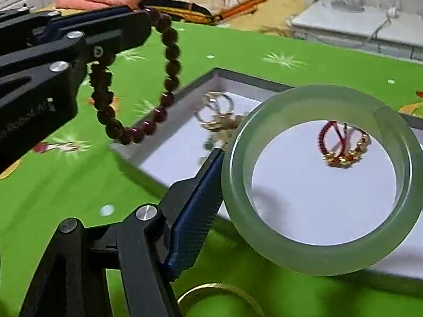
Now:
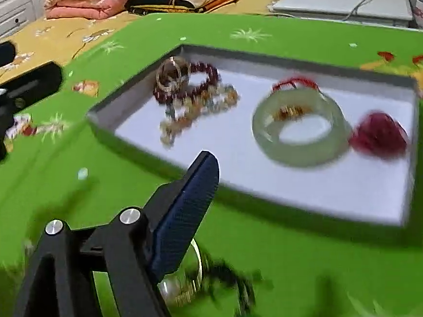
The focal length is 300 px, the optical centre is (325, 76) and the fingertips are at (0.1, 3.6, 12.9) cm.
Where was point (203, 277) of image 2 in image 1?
out of view
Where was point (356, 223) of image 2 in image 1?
[412, 279]
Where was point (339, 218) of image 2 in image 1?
[395, 275]
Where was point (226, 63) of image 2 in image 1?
[262, 93]
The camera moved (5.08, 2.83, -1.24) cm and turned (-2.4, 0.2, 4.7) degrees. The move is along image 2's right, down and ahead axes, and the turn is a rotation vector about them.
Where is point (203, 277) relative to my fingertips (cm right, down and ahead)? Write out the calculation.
Same point in image 1: out of view, so can't triangulate
Depth by eye ~ 14.1 cm
Right of the camera ~ -7.4 cm
Down from the camera ~ 12.3 cm
Offset = (right, down, depth) - fingertips = (-7.4, 12.3, 14.1) - (0.1, 3.6, 12.9) = (-7.5, 8.7, 1.2) cm
Between the fingers? no
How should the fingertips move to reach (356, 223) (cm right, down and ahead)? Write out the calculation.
Same point in image 1: (412, 279)
Lens distortion: too large to triangulate
Depth by eye ~ 15.7 cm
Right of the camera ~ 1.8 cm
Down from the camera ~ 8.4 cm
Offset = (right, down, depth) - fingertips = (1.8, 8.4, 15.7) - (0.1, 3.6, 12.9) = (1.7, 4.8, 2.8) cm
Between the fingers? no
